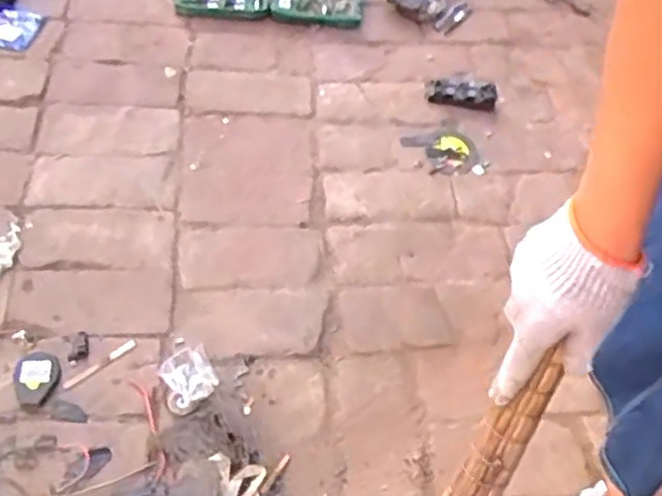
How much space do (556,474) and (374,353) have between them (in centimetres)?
30.6

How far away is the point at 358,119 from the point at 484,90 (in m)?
0.26

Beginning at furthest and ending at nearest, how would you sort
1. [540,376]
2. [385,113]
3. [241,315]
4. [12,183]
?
[385,113], [12,183], [241,315], [540,376]

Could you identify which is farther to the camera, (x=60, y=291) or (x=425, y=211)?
(x=425, y=211)

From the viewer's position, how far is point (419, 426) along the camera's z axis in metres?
1.04

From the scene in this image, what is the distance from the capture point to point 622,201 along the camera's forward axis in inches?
18.79

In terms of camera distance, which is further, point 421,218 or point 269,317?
point 421,218

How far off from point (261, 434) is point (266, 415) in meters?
0.03

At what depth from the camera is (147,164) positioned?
1257mm

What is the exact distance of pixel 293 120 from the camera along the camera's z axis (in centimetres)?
133.9

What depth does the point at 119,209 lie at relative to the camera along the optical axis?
1199 millimetres

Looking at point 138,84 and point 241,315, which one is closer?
point 241,315

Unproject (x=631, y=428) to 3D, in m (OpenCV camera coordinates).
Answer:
(0.284, 0.171, 0.692)

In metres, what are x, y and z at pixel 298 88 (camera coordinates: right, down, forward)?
(-0.062, -0.300, 1.368)

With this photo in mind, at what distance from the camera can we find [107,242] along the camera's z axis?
1.17 meters

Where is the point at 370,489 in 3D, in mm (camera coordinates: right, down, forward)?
(52, 321, 982)

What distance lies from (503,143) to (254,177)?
465mm

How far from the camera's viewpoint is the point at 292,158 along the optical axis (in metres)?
1.30

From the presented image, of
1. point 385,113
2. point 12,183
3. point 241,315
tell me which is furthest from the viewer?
point 385,113

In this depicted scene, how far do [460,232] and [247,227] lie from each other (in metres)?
0.36

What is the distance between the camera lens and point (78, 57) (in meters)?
1.40

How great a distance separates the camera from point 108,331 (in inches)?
42.25

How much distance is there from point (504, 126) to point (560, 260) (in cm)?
89.9
